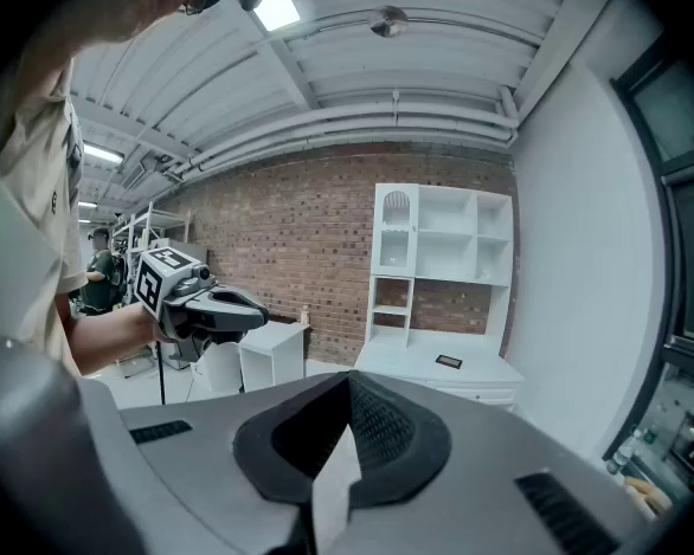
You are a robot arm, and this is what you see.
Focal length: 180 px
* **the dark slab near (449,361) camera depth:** 3.2 feet
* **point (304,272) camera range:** 5.7 feet
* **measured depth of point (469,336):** 4.2 feet
